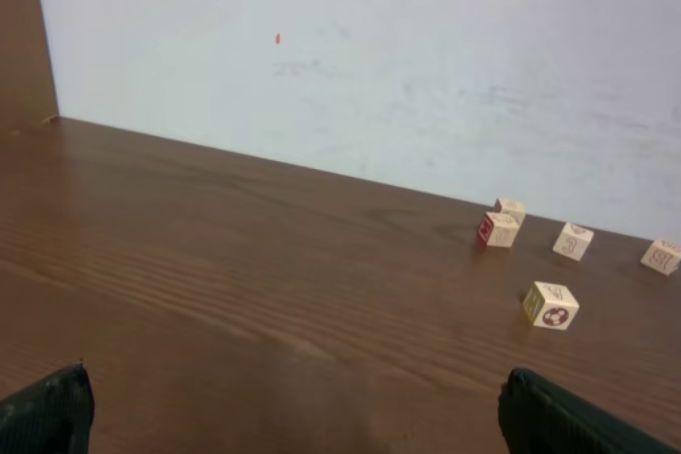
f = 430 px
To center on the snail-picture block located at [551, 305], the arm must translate right.
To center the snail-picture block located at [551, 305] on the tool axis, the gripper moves 222 millimetres right and 144 millimetres down.
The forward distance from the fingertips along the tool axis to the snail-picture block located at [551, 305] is 238 millimetres.
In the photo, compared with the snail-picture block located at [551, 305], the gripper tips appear lower.
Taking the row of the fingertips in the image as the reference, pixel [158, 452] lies below it.
